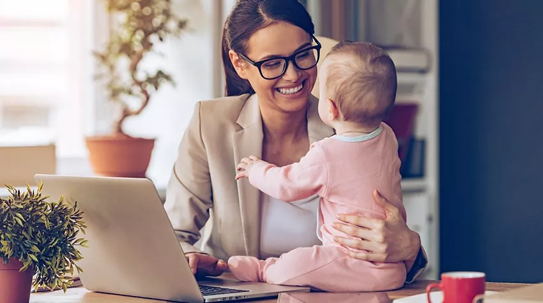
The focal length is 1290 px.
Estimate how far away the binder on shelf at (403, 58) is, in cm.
429.6
